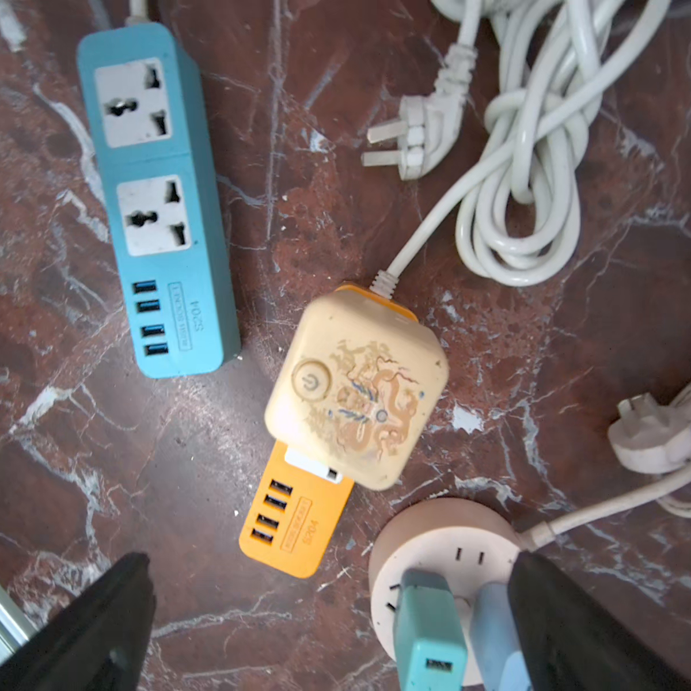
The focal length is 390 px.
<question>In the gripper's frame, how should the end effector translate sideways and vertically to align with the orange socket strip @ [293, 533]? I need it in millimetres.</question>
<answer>left by 23, then down by 102</answer>
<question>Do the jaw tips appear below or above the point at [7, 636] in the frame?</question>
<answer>above</answer>
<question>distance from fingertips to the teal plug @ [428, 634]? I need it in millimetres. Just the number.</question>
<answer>124</answer>
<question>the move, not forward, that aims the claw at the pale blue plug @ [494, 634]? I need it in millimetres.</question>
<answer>right by 82, then down by 123</answer>
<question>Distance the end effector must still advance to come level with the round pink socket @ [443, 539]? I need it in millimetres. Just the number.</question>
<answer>90</answer>
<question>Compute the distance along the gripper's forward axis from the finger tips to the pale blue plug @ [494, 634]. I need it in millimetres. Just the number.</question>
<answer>55</answer>
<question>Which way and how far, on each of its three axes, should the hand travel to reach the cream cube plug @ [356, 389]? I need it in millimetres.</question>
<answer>right by 8, then up by 12, then forward by 58</answer>
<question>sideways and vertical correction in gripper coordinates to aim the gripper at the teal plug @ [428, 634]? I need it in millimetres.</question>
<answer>right by 45, then down by 106</answer>
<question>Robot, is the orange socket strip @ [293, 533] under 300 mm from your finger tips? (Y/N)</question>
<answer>Y</answer>
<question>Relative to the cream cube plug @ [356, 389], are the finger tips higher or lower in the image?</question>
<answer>lower</answer>
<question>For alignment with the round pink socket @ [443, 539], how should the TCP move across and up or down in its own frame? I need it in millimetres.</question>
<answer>right by 62, then down by 101</answer>
